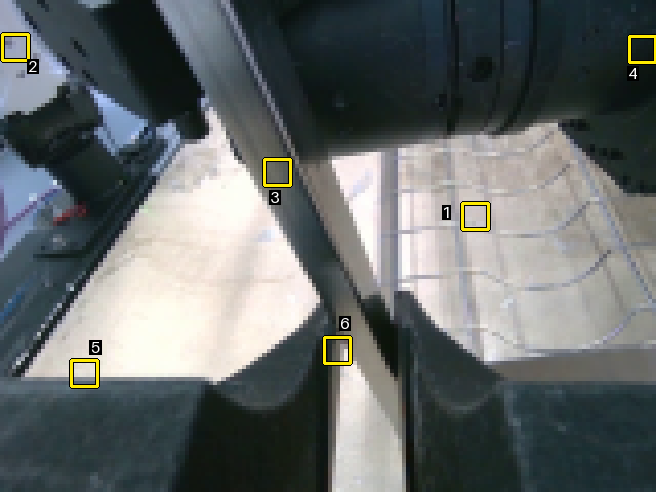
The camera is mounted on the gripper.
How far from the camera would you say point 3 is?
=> 3.2 inches
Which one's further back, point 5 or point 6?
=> point 5
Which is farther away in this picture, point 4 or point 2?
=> point 2
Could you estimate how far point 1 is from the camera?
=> 13.0 inches
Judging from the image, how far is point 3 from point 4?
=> 3.7 inches
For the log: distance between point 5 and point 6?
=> 13.2 inches
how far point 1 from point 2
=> 15.2 inches
